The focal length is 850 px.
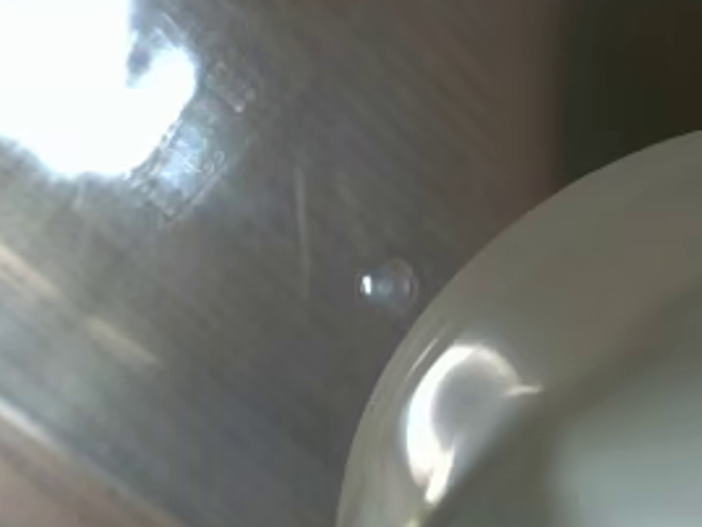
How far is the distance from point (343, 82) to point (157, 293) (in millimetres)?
57

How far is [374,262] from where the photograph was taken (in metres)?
0.17

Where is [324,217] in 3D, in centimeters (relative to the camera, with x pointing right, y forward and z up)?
(-0.5, 16.8, 0.9)

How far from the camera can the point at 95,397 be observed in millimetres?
183

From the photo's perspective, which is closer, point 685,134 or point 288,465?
point 685,134

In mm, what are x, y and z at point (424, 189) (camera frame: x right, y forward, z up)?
(14, 167, 14)

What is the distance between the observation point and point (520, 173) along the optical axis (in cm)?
16.5

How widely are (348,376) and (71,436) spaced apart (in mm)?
64

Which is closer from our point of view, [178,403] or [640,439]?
[640,439]

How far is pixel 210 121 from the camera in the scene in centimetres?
16.1

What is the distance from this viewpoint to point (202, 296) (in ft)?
0.57

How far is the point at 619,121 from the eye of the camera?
0.16m

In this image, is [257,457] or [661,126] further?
[257,457]

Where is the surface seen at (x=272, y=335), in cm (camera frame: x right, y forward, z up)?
(-1.7, 17.8, -1.5)

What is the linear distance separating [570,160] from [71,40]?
9.6 cm

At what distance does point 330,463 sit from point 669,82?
0.345 ft

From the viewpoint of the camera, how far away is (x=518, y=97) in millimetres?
160

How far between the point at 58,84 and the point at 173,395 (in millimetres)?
69

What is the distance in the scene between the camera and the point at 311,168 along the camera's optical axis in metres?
0.17

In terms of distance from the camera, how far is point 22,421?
0.18 meters

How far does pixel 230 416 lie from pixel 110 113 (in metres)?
0.07
